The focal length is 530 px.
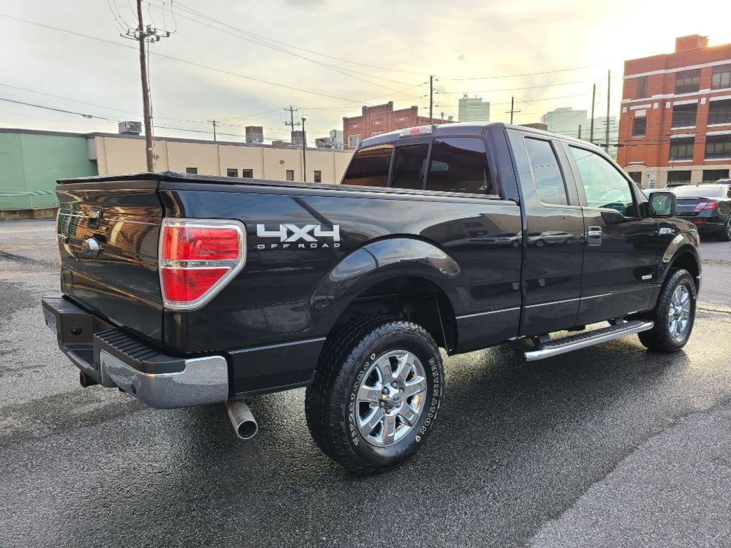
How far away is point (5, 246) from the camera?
14.8 m

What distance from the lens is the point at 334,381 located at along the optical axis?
2.66m

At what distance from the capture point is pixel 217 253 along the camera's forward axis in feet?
7.34

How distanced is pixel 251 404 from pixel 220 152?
152 feet

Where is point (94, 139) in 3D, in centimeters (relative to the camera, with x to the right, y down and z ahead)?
(-2042, -1010, 3972)

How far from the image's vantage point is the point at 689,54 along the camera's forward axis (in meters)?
53.8

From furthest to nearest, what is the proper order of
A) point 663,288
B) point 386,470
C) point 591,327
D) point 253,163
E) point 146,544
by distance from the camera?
point 253,163 → point 591,327 → point 663,288 → point 386,470 → point 146,544

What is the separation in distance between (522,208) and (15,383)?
163 inches

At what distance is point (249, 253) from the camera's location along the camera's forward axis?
90.8 inches

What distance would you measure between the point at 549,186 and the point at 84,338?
10.6 feet

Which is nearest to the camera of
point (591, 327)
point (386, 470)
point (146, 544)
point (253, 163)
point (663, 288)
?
point (146, 544)

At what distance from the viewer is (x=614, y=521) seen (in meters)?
2.49

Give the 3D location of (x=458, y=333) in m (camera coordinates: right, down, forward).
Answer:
(0.57, 0.37, 3.27)

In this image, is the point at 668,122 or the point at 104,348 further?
the point at 668,122

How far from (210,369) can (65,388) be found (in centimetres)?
255

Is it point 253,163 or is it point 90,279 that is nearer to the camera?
point 90,279

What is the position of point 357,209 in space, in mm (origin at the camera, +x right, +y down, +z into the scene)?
(-40, -328, 2697)

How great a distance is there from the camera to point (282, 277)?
241 cm

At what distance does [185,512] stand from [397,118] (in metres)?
78.4

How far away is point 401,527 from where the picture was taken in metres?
2.45

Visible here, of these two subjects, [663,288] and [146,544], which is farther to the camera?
[663,288]

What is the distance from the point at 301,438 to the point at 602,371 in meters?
2.83

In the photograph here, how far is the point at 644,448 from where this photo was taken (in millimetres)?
3193
